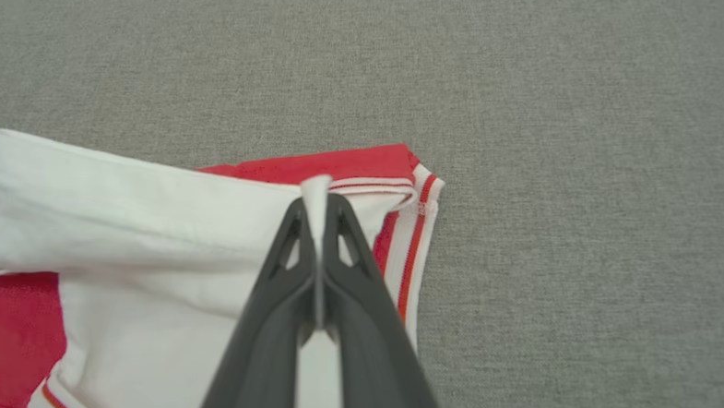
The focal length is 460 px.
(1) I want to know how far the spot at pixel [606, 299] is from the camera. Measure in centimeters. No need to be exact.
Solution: Seen from the camera, the spot at pixel [606, 299] lies at a depth of 20 cm.
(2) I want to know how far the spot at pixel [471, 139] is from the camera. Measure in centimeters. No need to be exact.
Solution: Seen from the camera, the spot at pixel [471, 139] lies at a depth of 23 cm.
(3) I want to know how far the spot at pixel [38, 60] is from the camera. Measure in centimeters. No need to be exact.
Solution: Seen from the camera, the spot at pixel [38, 60] lies at a depth of 26 cm.
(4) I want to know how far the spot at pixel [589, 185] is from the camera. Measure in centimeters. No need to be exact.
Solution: Seen from the camera, the spot at pixel [589, 185] lies at a depth of 22 cm.
